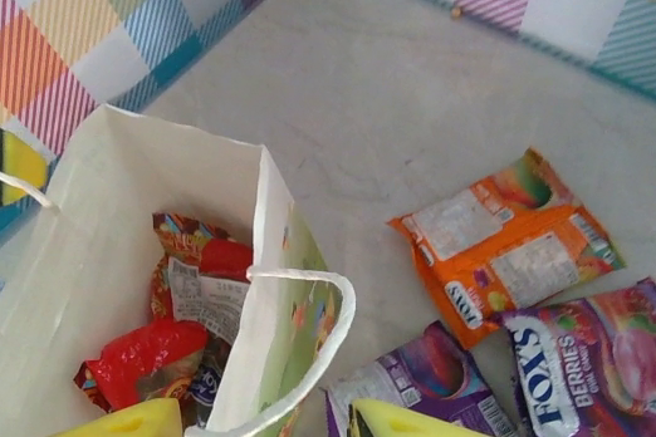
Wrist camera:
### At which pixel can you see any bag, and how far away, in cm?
(10, 324), 25.9 centimetres

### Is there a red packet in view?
yes

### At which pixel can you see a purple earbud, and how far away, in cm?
I don't see the purple earbud anywhere in the frame.

